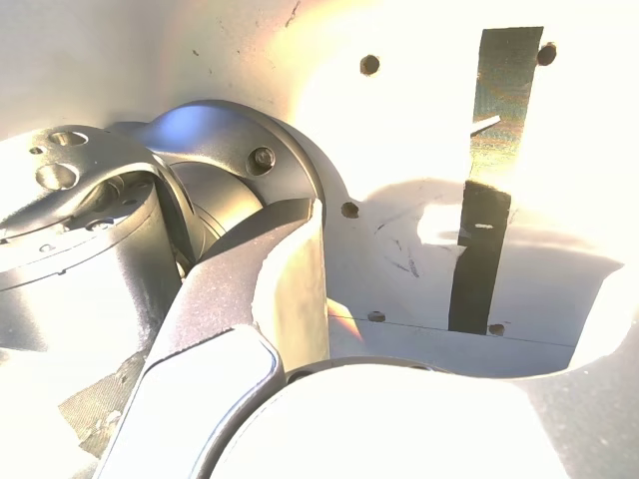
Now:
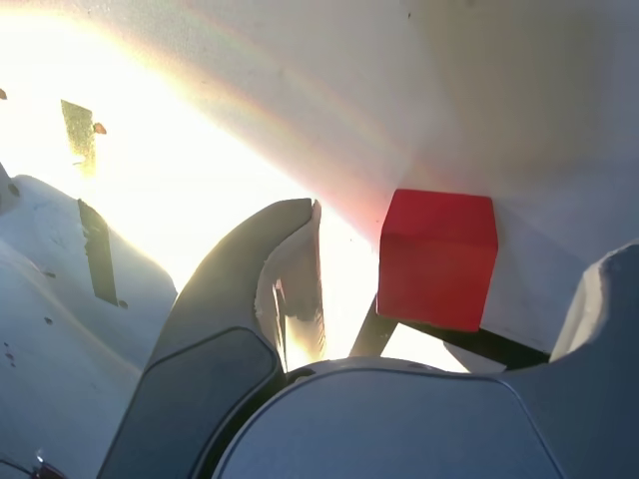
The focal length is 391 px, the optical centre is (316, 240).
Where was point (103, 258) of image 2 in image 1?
[482, 269]
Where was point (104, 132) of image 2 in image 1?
[550, 60]
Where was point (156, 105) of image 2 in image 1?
out of view
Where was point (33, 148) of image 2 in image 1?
[403, 132]
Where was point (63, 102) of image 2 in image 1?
[486, 32]
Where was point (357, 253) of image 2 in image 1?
out of view
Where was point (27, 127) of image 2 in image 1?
[401, 102]
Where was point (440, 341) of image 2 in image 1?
out of view
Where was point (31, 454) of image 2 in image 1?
out of view
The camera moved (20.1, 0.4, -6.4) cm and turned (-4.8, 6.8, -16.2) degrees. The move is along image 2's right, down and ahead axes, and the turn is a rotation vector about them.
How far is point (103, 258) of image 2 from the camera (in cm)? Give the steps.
Match in image 1: (482, 269)
Lens distortion: small
With the camera's turn undone = (482, 269) rotated by (4.8, -6.8, 16.2) degrees = (420, 273)
Shift in x = 420 - 103 = 317 px
Pixels from centre = 420 - 316 = 104 px
Depth = (focal length × move right - pixels from centre × move ahead) / shift = (391 × 20.1 - 104 × (-6.4)) / 317 = (7859.1 - (-665.6)) / 317 = 8524.7 / 317 = 26.9 cm
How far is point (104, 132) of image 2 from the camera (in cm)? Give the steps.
Match in image 1: (550, 60)
Lens distortion: small
With the camera's turn undone = (550, 60) rotated by (4.8, -6.8, 16.2) degrees = (541, 98)
Shift in x = 541 - 104 = 437 px
Pixels from centre = 541 - 316 = 225 px
Depth = (focal length × move right - pixels from centre × move ahead) / shift = (391 × 20.1 - 225 × (-6.4)) / 437 = (7859.1 - (-1440)) / 437 = 9299.1 / 437 = 21.3 cm
